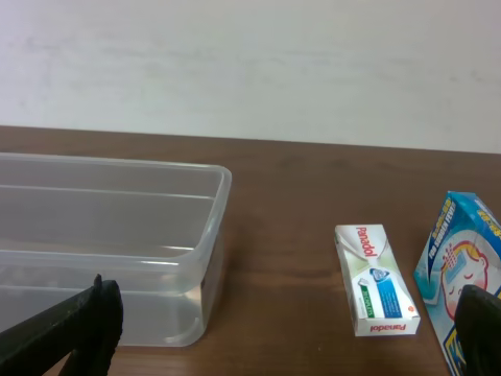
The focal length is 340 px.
1. What tool-frame translation puts the tip on the white Panadol box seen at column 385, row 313?
7.7 centimeters to the right / 13.4 centimeters down / 13.3 centimeters forward
2. gripper has to go left to reach the container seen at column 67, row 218?
yes
3. If the hand keeps moving straight where it points, how far until the fingertips are level with the container?
22.1 centimeters
